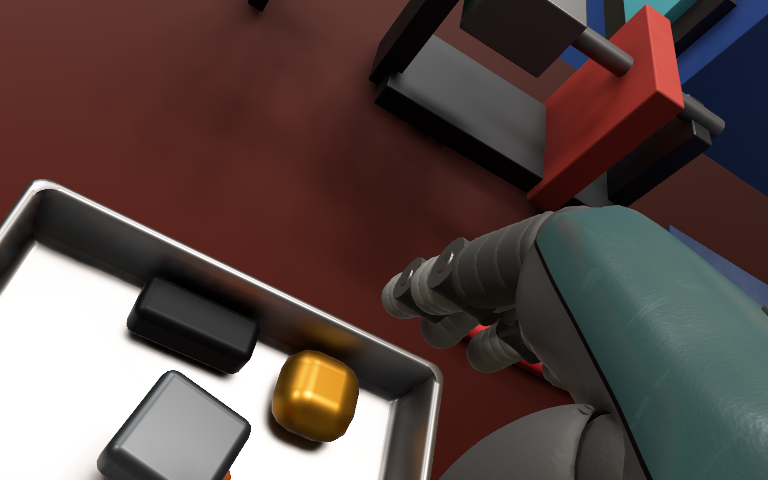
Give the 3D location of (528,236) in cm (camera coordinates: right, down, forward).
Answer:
(3.0, -0.1, 14.8)

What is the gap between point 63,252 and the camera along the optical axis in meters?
0.403

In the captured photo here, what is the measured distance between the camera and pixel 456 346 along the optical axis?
20.79 inches

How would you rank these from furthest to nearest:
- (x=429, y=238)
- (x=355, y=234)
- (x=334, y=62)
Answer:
(x=334, y=62) → (x=429, y=238) → (x=355, y=234)

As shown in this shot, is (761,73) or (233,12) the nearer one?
(233,12)

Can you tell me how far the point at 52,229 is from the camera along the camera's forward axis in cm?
39.5

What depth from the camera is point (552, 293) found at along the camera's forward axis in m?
0.121

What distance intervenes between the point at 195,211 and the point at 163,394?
0.584ft

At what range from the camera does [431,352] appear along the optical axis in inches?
20.18

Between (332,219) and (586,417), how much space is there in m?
0.438

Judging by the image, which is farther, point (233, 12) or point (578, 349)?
point (233, 12)

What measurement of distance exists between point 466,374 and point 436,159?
0.666 ft

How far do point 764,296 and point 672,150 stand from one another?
25.8 centimetres

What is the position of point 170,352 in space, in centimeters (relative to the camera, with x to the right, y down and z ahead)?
(-12.1, 6.4, 40.5)

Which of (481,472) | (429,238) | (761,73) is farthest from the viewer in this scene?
(761,73)

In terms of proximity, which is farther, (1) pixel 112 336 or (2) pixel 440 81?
(2) pixel 440 81

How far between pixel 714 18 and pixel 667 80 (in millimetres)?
810

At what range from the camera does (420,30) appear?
59.1cm

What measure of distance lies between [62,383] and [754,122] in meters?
1.286

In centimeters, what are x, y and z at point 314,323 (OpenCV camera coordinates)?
(-4.1, 4.9, 42.0)

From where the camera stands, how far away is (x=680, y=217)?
803 mm

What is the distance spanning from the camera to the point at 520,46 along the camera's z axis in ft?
1.868

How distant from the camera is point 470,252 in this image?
171 mm
